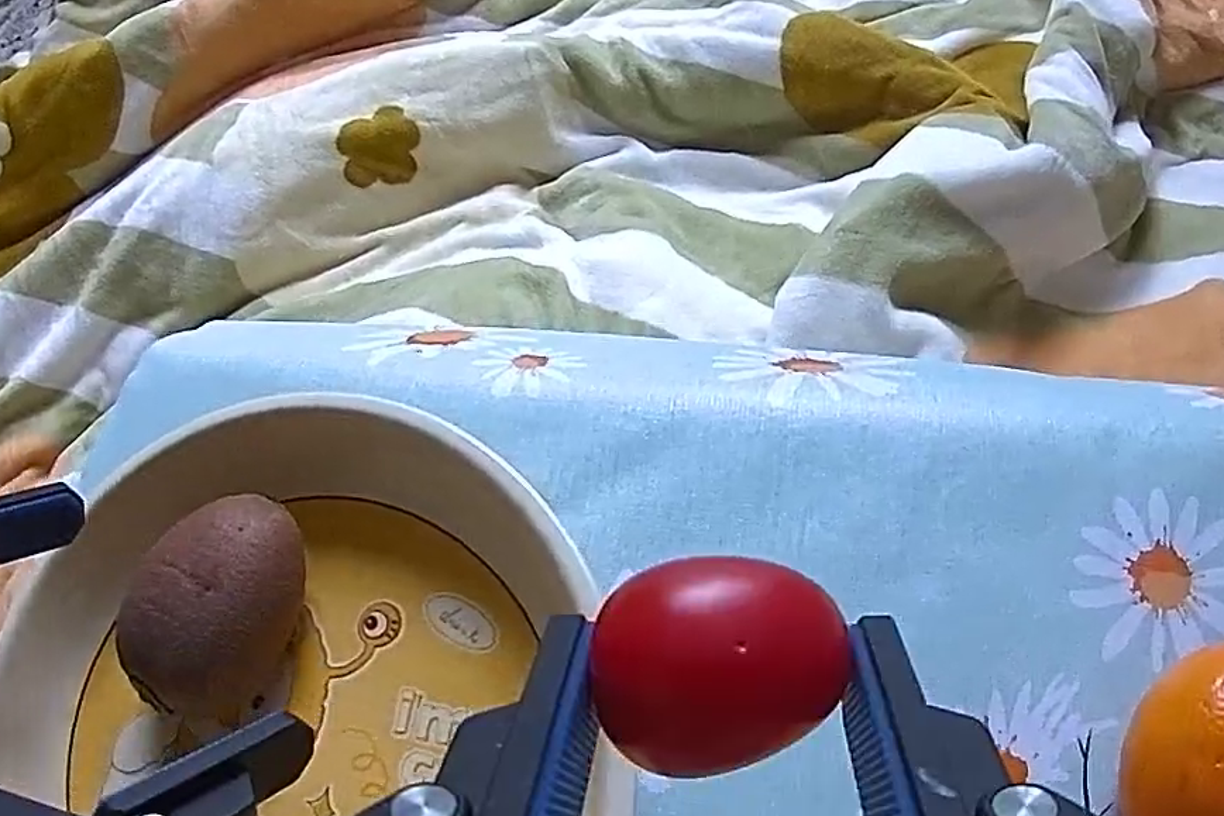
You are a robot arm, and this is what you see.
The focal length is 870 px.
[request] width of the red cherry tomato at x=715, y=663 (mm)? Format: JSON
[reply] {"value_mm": 33}
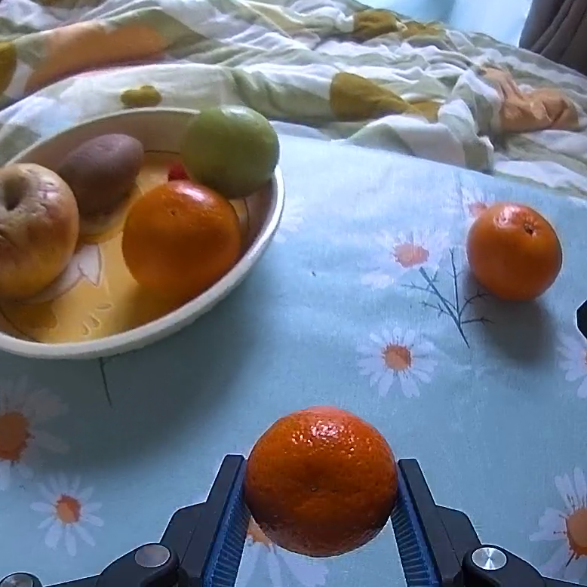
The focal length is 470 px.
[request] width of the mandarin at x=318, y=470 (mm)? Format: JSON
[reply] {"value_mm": 34}
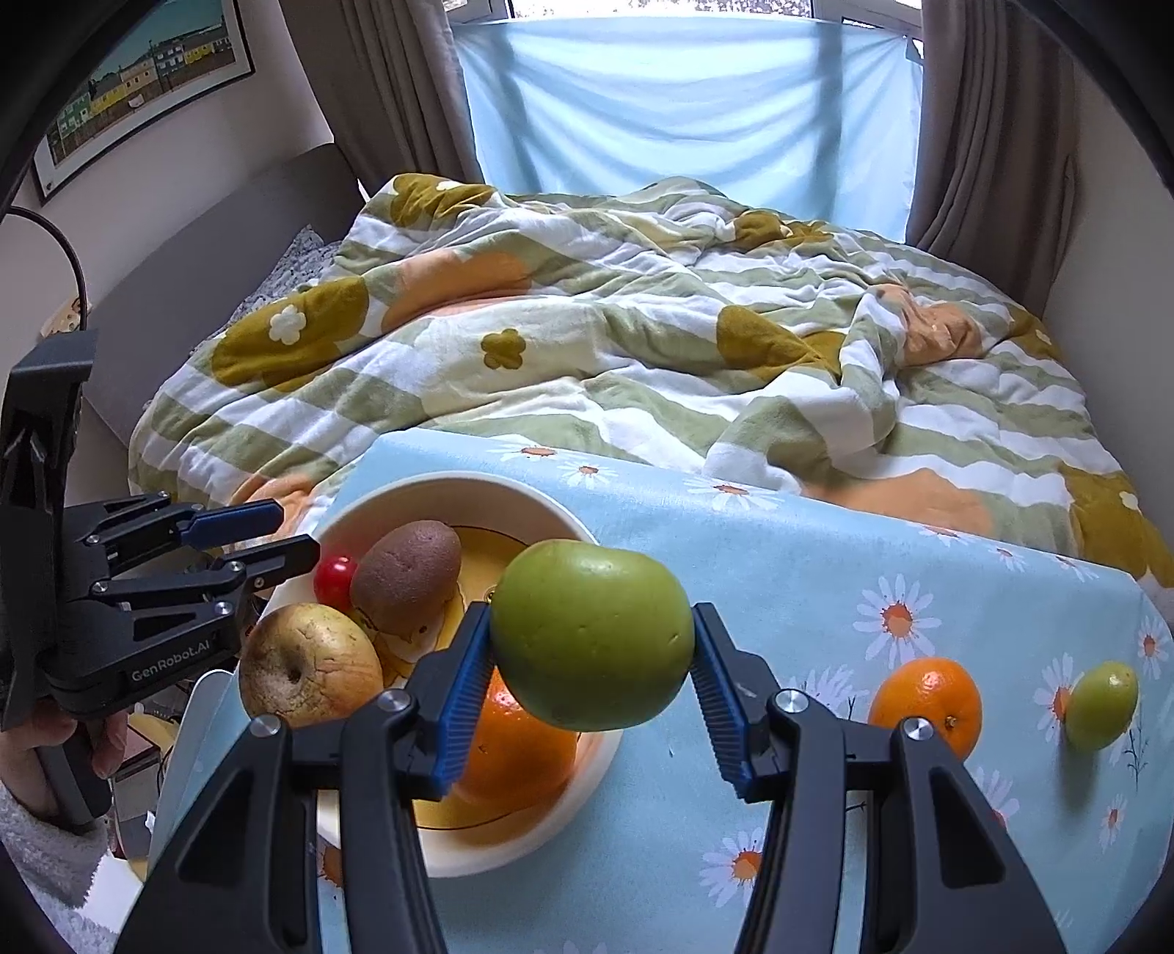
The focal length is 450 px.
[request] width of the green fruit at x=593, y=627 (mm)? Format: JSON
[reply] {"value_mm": 47}
